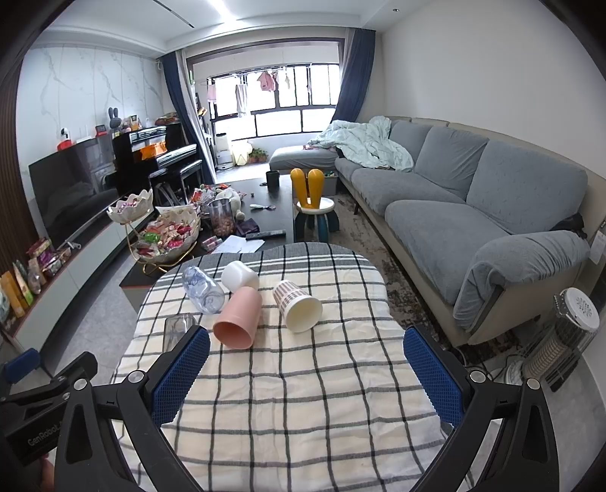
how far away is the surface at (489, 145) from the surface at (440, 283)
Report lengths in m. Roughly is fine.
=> 1.1
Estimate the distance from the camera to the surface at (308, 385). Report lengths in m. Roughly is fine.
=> 0.3
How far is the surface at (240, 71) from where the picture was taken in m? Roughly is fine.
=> 2.9
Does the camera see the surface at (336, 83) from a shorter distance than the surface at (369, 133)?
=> nope
